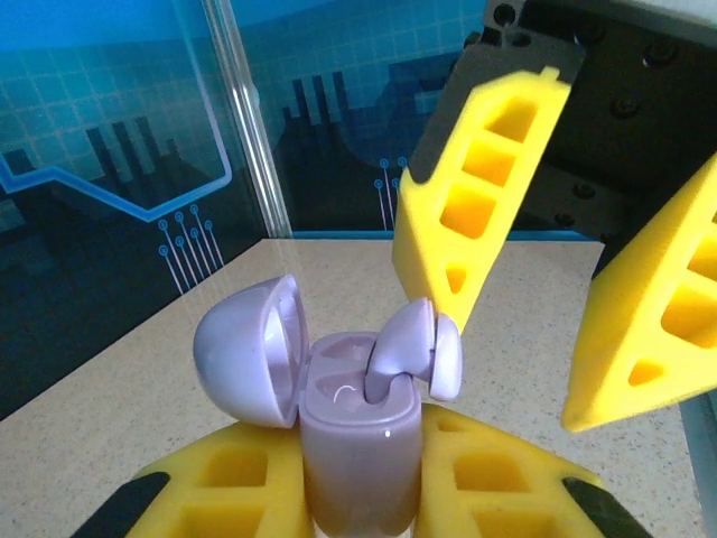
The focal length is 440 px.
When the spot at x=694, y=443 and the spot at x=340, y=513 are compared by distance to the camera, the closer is the spot at x=340, y=513.
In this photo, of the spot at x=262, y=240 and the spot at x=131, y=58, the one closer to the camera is the spot at x=131, y=58.
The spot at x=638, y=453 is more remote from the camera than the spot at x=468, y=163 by 23 centimetres.
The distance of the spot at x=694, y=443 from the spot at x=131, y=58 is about 84 centimetres.
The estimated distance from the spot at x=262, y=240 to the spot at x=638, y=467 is 77 centimetres.
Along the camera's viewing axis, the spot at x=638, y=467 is 32 centimetres out.
